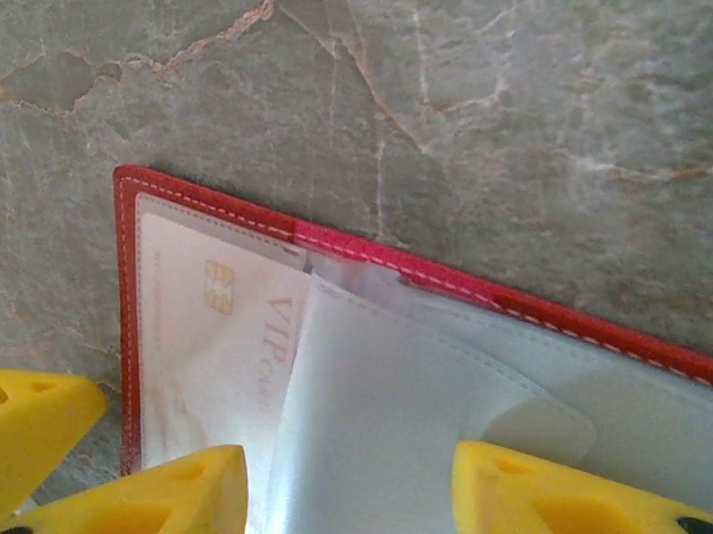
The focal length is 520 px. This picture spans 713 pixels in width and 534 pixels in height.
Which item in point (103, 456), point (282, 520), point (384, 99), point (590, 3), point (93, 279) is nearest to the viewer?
point (590, 3)

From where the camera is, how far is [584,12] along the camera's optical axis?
7.2cm

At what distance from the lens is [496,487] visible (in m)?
0.073

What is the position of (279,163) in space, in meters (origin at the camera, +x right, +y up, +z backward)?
(-0.016, 0.022, -0.108)

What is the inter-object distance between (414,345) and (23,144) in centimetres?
15.1

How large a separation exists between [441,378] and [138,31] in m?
0.106

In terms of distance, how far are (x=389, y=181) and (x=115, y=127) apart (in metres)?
0.084

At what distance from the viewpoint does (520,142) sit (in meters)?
0.081

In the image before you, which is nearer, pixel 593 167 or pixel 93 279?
pixel 593 167

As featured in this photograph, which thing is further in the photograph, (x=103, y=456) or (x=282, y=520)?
(x=103, y=456)

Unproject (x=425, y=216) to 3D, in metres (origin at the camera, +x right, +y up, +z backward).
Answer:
(0.012, 0.009, -0.093)

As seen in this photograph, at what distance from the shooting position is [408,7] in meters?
0.085

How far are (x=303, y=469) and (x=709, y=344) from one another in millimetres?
79

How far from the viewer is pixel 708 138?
68mm

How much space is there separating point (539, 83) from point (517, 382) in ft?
0.154

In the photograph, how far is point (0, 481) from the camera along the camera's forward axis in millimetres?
141

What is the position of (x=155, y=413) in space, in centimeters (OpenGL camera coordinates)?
(-5.7, -4.1, -14.5)

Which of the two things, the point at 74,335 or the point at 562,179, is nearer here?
the point at 562,179

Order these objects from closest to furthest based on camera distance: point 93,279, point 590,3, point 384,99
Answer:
point 590,3, point 384,99, point 93,279

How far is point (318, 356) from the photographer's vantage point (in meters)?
0.102

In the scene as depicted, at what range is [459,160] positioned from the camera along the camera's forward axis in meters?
0.087

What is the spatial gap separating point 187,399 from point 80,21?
10.3cm

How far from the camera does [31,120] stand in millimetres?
160
